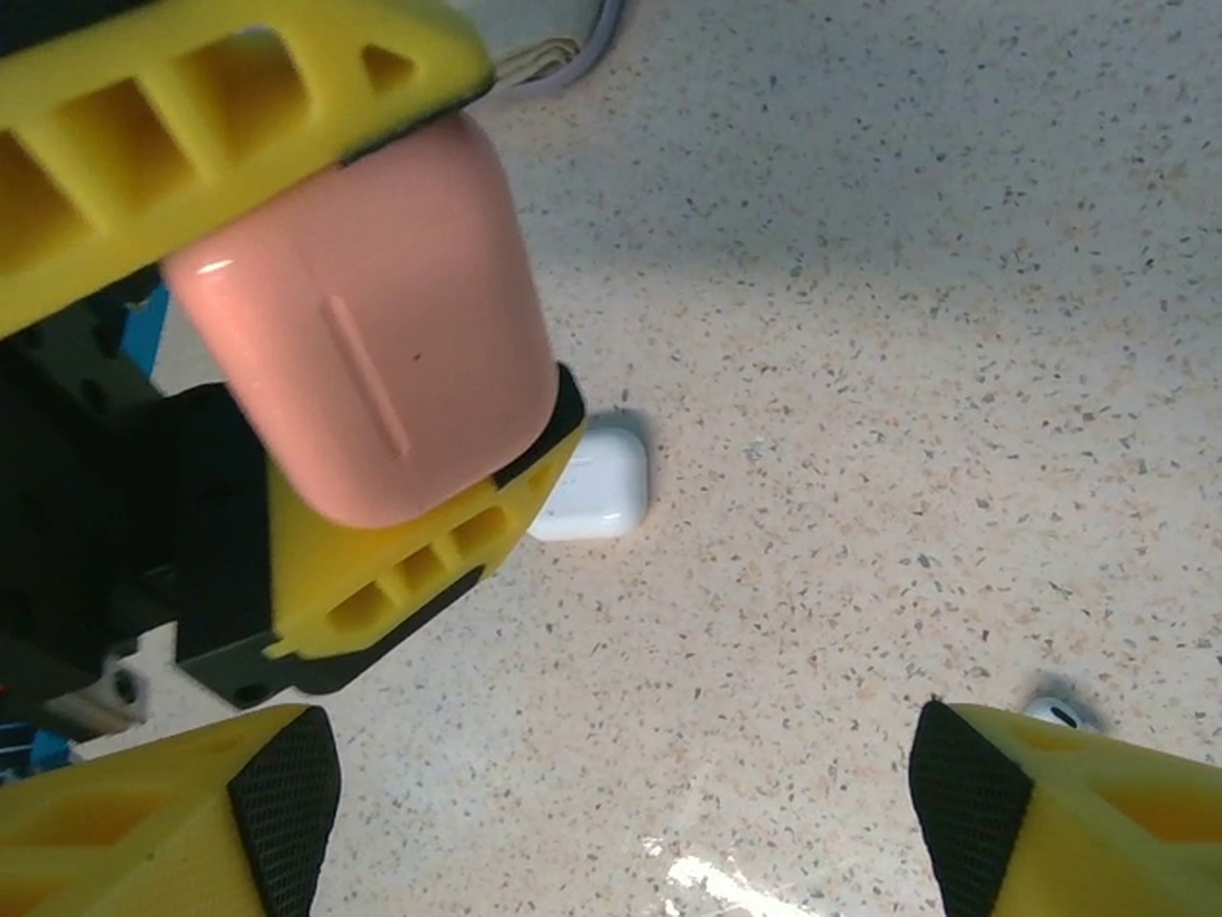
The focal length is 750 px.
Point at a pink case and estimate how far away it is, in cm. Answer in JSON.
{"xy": [367, 314], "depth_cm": 9.0}
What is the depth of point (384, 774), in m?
0.362
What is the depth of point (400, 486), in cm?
10.5
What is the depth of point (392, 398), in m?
0.098
